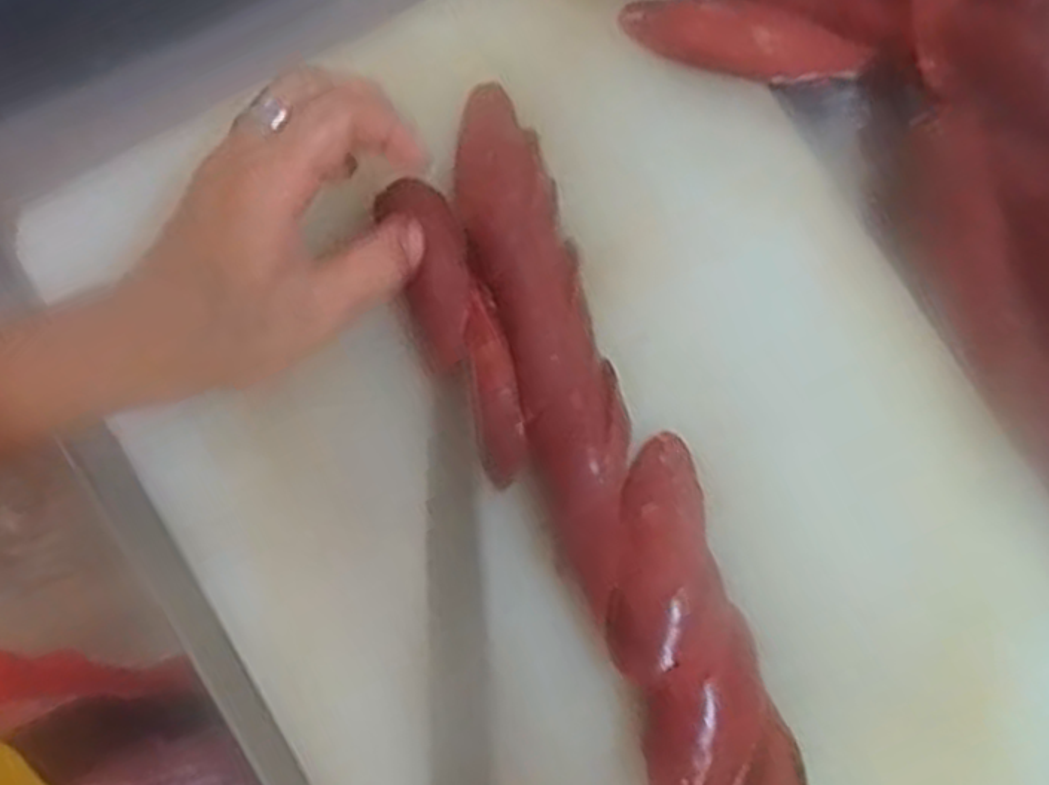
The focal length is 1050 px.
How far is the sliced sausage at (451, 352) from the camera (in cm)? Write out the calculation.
Edges: (398, 179), (516, 480)
Physical size ≈ 11.8 cm
Size in pixels = √((516 - 398)² + (480 - 179)²) = 323 px
Distance from the camera = focal length × physical size / size in pixels = 1050 × 11.8 / 323 = 38.4 cm
